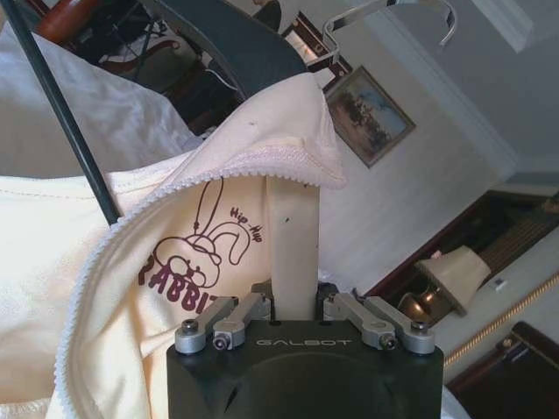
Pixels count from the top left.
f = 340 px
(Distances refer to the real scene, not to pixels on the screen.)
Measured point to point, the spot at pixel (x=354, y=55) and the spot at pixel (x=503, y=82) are 1.32 meters apart.
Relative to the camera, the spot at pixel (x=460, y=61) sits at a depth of 2.96 meters.
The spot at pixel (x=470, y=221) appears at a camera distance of 3.34 meters.
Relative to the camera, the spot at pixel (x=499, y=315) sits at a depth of 2.02 meters.
